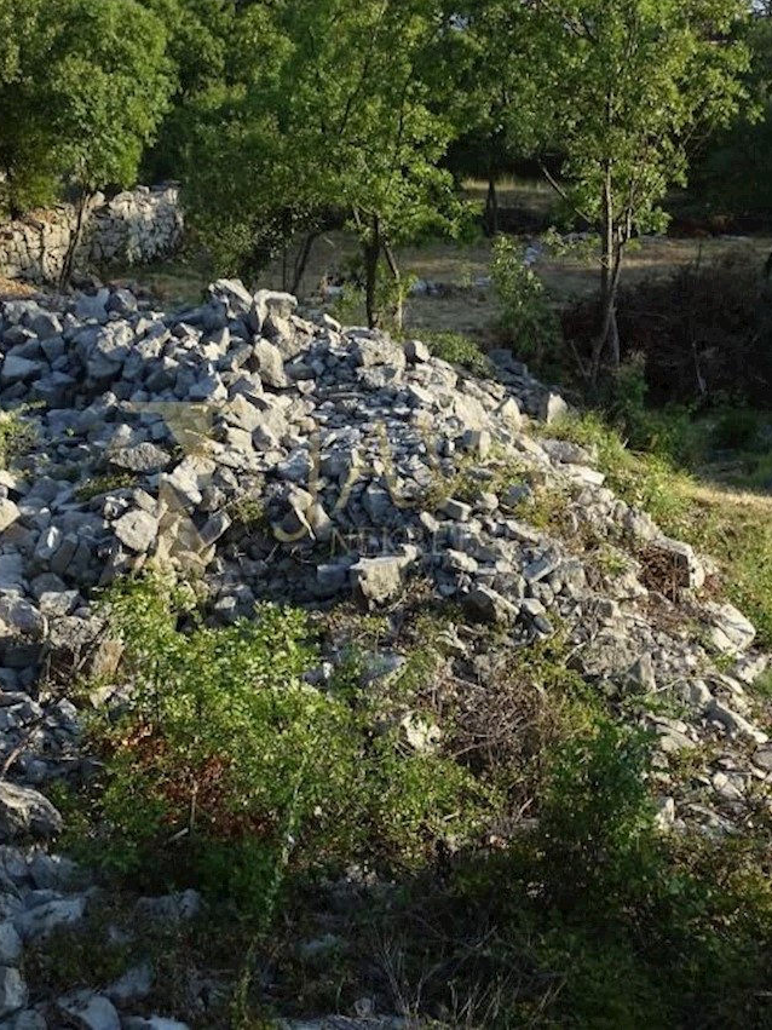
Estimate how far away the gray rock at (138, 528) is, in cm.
692.6
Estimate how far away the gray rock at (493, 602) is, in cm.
680.5
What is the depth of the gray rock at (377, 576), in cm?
687.1
